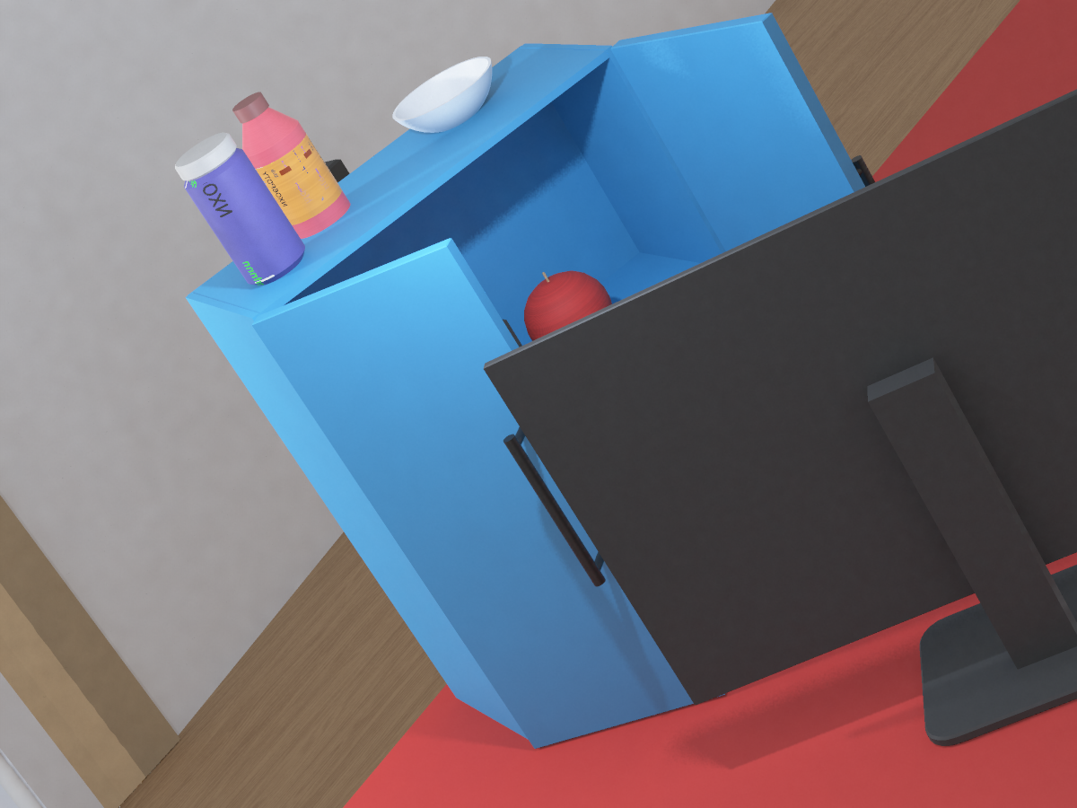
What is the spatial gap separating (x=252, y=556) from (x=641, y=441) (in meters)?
3.371

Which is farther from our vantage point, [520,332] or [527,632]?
[520,332]

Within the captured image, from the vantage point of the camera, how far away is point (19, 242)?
4.890 m

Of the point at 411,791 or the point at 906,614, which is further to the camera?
the point at 411,791

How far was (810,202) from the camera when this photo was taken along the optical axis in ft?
7.113

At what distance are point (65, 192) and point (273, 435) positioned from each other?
70.4 centimetres

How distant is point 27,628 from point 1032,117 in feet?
10.912

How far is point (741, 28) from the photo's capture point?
207.8 centimetres

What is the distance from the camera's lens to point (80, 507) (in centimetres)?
490.6

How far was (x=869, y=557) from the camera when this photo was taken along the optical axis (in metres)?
1.964

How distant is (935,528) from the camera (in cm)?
194.5

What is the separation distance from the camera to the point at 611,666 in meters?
2.194

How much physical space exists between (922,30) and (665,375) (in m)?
4.436

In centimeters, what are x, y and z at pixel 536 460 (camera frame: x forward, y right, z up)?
(209.0, -0.2, -4.7)

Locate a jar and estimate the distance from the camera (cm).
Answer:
(240, 209), 212.2 cm

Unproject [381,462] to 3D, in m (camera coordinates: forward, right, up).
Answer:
(2.134, -0.135, -0.051)

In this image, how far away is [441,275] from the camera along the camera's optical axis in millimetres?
2013
